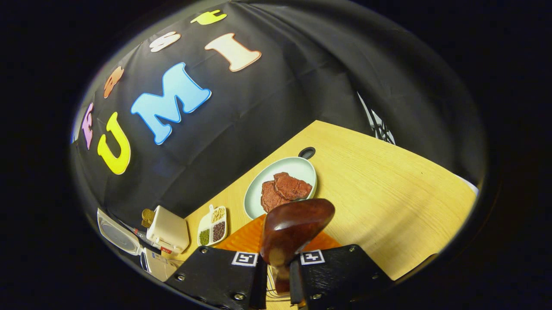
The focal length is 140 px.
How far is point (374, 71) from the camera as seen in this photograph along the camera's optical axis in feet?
1.037

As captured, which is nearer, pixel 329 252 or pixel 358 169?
pixel 329 252

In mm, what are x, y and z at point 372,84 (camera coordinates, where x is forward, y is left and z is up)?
(363, -366, 319)

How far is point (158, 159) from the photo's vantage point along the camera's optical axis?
469 millimetres

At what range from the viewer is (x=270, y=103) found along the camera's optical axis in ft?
1.763

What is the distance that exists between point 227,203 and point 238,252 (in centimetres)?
38.9

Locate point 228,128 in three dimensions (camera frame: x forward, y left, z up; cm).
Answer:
(53.4, 19.8, 13.5)

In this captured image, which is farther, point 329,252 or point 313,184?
point 313,184

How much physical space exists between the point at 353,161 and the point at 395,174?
103 millimetres

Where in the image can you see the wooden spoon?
[293, 228]

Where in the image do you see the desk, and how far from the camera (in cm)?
[388,193], 17.2 cm

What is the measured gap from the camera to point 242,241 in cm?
8.5

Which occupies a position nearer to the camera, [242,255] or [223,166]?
[242,255]

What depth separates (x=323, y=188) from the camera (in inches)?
10.52

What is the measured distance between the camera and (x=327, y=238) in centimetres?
8.9

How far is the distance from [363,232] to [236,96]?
61.5 centimetres

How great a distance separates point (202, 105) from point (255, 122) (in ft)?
0.797

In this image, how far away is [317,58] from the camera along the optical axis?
1.501 ft

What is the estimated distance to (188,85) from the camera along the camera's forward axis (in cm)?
42.4
